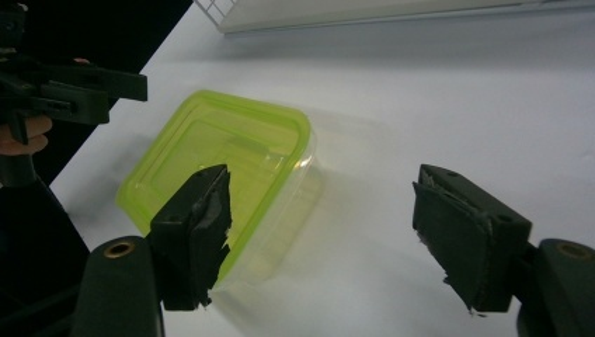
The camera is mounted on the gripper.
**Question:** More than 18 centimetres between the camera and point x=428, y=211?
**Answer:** no

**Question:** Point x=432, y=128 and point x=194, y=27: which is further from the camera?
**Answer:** point x=194, y=27

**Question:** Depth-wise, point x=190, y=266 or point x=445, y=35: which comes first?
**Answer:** point x=190, y=266

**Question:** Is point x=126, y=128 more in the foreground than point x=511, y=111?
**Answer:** no

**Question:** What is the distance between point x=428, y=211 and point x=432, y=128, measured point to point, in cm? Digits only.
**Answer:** 10.3

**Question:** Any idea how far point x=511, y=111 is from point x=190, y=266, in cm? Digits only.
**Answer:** 17.4

